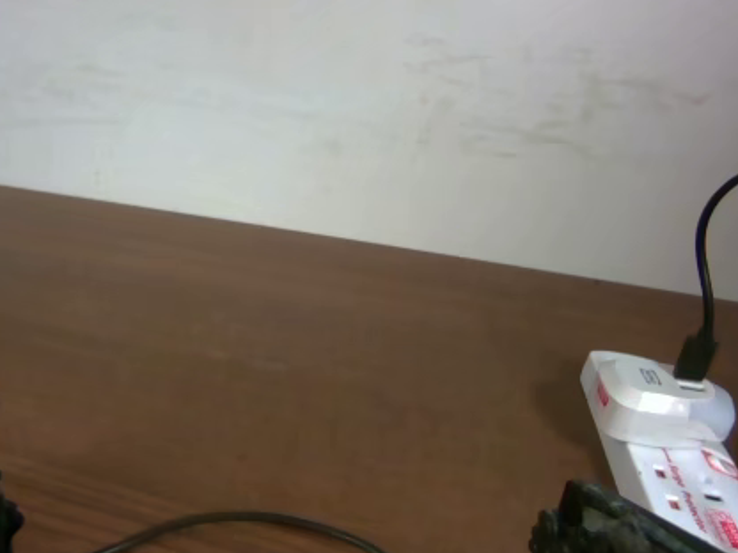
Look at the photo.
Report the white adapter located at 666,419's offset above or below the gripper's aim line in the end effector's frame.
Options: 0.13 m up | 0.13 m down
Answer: 0.13 m down
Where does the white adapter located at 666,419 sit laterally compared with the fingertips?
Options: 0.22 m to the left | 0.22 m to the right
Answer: 0.22 m to the right
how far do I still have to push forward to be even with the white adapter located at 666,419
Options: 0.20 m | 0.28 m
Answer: 0.20 m
